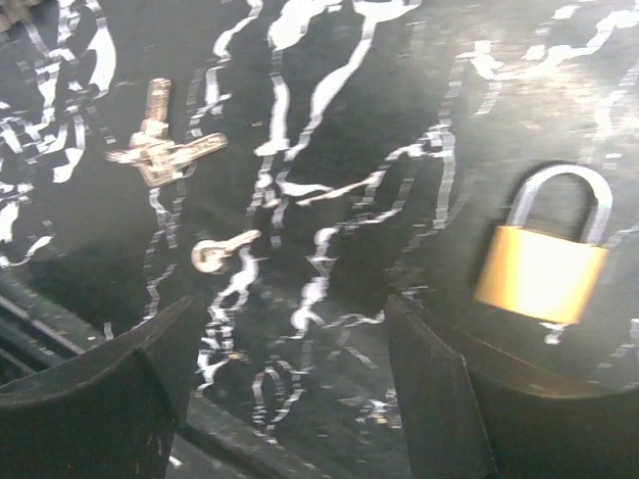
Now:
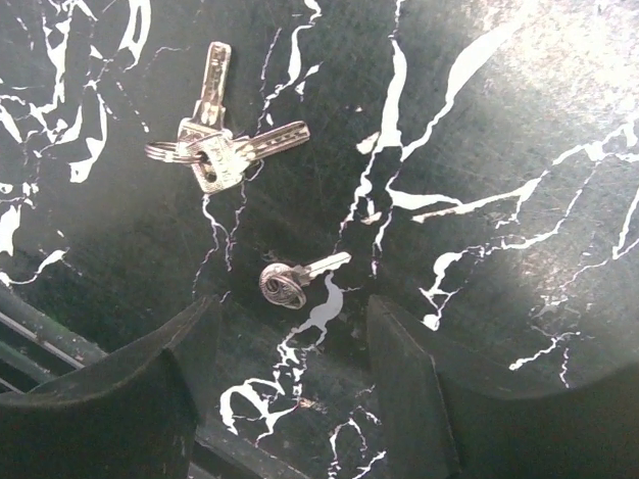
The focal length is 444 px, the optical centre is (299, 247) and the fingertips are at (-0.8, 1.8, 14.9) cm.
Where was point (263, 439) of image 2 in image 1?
[204, 389]
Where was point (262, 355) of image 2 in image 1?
[198, 316]
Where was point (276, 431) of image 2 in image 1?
[213, 381]
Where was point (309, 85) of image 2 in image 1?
[225, 107]
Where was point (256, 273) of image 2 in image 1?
[191, 249]
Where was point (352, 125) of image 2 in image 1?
[254, 135]
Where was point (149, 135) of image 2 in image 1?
[113, 145]
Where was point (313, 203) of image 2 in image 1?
[229, 193]
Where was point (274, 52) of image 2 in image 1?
[197, 85]
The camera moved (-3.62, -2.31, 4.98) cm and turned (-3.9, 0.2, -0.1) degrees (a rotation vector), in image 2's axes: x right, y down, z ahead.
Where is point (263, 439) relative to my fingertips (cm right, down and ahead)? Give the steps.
In image 1: (204, 389)
Lens distortion: small
With the camera's turn undone = (204, 389) rotated by (3.9, -0.2, 0.1) degrees = (204, 356)
Parallax in y = 356 − 439 = -83 px
Pixels from centre = 356 − 247 = 109 px
Depth = (focal length × move down − pixels from centre × move ahead) ÷ parallax = (444 × (-2.31) − 109 × 4.98) ÷ (-83) = (-1025.64 − 542.82) ÷ (-83) = -1568.46 ÷ (-83) = 18.9 cm
Right of the camera = (x − centre x) × depth ÷ focal length = (263 − 299) × 18.9 ÷ 444 = -1.5 cm
Down from the camera = (y − centre y) × depth ÷ focal length = (439 − 247) × 18.9 ÷ 444 = 8.2 cm
From the fingertips = (right, down, depth) − fingertips = (-1.5, 8.2, 18.9) − (-0.8, 1.8, 14.9) = (-0.7, 6.4, 4.0) cm
Would closing now pinch that exact spot? no
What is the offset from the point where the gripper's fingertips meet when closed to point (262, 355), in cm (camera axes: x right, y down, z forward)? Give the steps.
In image 1: (198, 316)
Lens distortion: small
With the camera's turn undone = (198, 316) rotated by (3.9, -0.2, 0.1) degrees = (197, 285)
Parallax in y = 285 − 355 = -70 px
Pixels from centre = 285 − 247 = 38 px
Depth = (focal length × move down − pixels from centre × move ahead) ÷ parallax = (444 × (-2.31) − 38 × 4.98) ÷ (-70) = (-1025.64 − 189.24) ÷ (-70) = -1214.88 ÷ (-70) = 17.4 cm
Right of the camera = (x − centre x) × depth ÷ focal length = (262 − 299) × 17.4 ÷ 444 = -1.4 cm
Down from the camera = (y − centre y) × depth ÷ focal length = (355 − 247) × 17.4 ÷ 444 = 4.2 cm
From the fingertips = (right, down, depth) − fingertips = (-1.4, 4.2, 17.4) − (-0.8, 1.8, 14.9) = (-0.6, 2.4, 2.5) cm
Would closing now pinch that exact spot? no
